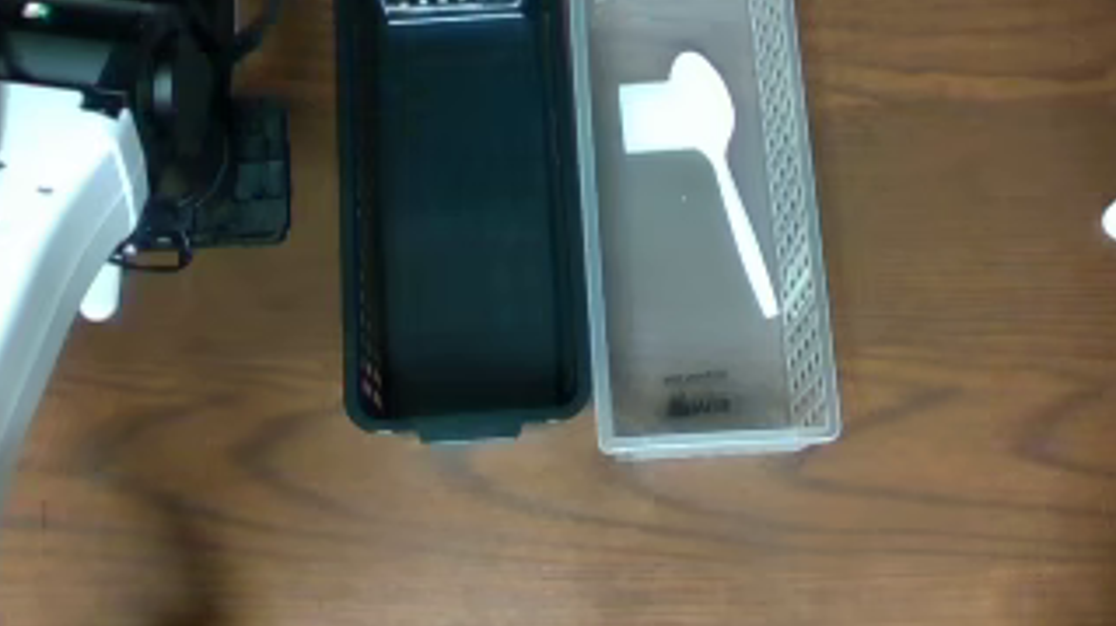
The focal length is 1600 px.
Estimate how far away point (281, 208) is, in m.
0.731
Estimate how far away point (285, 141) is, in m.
0.737
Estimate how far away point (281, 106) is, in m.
0.740
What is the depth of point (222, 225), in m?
0.729
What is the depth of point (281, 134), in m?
0.737
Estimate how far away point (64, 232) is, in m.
0.515
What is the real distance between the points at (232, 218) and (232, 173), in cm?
2.3
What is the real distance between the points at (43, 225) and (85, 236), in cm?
2.7
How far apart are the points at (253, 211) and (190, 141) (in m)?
0.136
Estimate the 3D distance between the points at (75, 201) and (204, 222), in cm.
21.1
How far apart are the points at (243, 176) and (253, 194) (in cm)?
1.0
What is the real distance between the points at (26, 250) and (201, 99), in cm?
12.5
